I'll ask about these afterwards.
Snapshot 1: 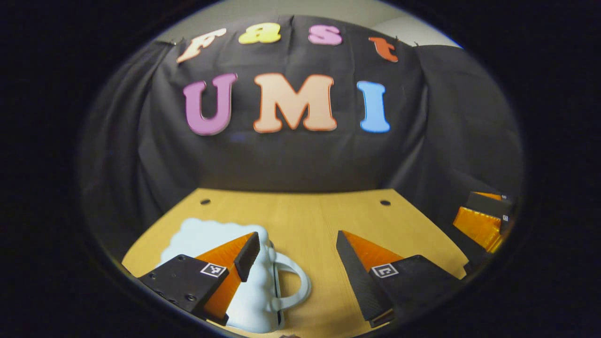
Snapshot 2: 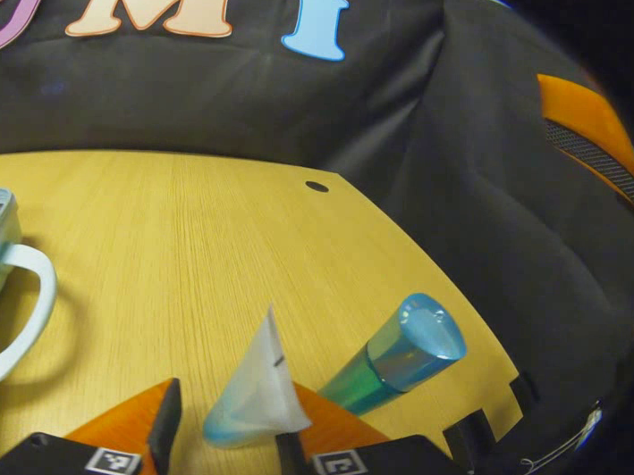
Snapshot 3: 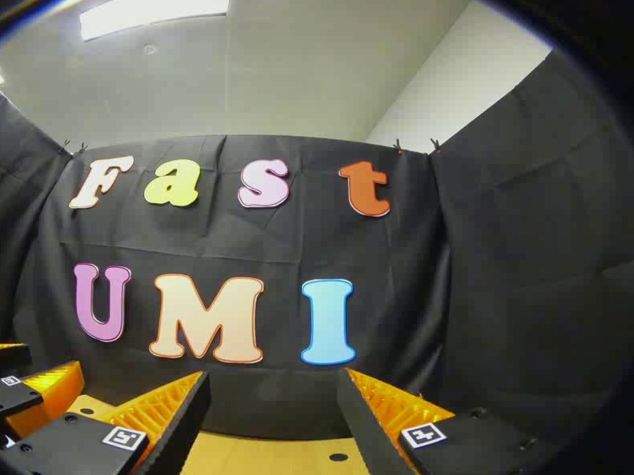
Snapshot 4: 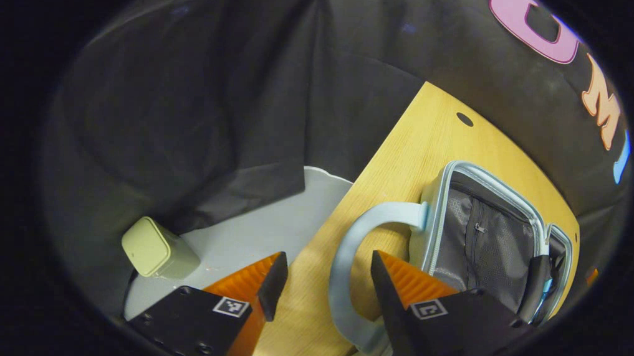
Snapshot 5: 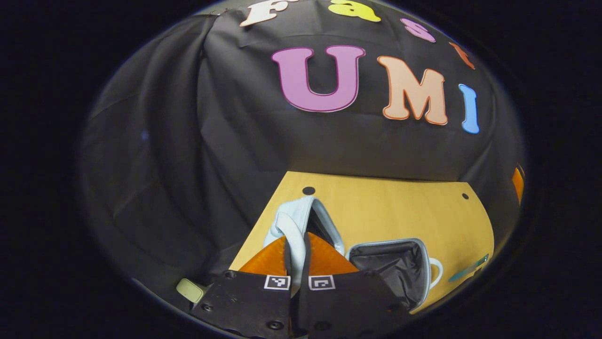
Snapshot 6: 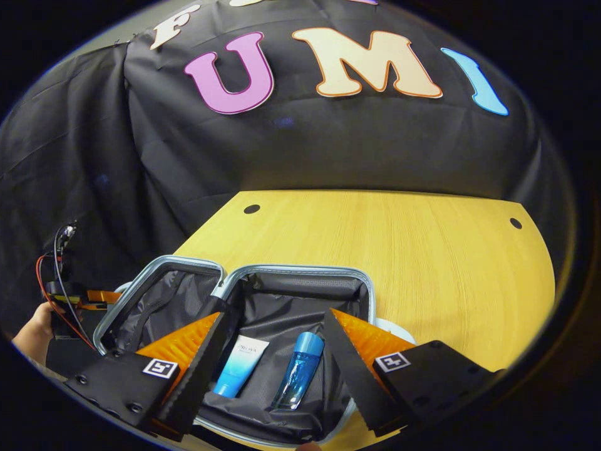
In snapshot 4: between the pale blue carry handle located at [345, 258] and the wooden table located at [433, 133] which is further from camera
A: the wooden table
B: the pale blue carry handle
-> A
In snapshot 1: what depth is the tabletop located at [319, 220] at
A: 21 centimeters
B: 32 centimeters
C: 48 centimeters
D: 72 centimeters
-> C
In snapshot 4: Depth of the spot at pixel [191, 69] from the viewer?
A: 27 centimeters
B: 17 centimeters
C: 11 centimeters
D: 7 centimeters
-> A
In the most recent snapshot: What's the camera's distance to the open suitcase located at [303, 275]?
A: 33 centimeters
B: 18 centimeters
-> A
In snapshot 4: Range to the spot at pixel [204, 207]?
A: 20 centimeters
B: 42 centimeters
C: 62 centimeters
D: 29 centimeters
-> C
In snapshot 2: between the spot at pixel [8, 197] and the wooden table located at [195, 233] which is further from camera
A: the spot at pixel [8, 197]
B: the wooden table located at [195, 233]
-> B
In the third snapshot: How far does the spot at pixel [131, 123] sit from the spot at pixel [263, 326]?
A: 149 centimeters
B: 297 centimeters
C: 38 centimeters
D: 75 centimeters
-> B
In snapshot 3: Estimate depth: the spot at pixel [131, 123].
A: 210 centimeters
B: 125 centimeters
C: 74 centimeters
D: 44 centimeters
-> A
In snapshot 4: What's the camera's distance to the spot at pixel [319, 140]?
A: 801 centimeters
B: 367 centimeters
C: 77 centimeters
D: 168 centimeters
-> C
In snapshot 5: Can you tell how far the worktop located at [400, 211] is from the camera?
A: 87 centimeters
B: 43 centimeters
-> B
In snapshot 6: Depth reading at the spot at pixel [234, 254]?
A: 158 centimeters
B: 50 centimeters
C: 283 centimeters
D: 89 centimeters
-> B
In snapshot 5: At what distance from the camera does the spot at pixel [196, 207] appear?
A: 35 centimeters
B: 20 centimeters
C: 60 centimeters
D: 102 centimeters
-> C
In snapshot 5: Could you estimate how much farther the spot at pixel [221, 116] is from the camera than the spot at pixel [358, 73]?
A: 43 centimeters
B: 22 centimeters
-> B
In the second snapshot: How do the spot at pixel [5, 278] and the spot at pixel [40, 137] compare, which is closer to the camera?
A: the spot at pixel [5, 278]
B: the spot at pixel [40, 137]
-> A
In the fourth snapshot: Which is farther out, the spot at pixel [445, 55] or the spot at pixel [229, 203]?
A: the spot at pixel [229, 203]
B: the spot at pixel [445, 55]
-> A
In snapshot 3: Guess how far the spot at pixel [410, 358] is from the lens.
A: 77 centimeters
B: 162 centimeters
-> A
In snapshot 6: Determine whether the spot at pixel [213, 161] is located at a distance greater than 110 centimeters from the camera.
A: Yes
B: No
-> B
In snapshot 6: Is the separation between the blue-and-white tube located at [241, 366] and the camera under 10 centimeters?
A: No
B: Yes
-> A
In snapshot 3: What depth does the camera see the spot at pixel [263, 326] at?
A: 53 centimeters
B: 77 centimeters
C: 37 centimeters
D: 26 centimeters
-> B
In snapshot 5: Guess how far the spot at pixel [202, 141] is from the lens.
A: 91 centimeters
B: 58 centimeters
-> B
